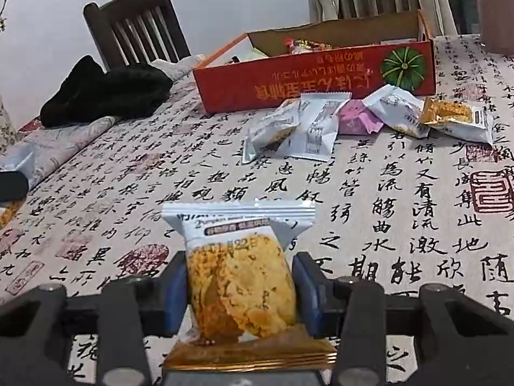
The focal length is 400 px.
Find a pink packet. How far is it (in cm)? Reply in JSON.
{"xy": [356, 119], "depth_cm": 39.1}
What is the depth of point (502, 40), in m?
0.508
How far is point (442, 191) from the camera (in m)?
0.288
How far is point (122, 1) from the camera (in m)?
1.161
